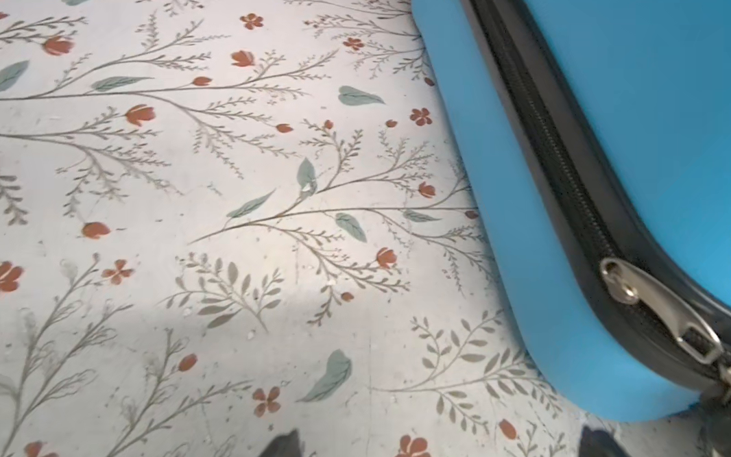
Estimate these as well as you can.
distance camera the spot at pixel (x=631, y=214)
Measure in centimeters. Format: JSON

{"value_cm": 13.7}

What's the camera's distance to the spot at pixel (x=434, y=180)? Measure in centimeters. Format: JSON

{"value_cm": 29.1}

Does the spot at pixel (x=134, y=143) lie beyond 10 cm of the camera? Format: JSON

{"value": true}

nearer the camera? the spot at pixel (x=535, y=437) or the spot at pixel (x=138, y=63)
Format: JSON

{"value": "spot at pixel (x=535, y=437)"}

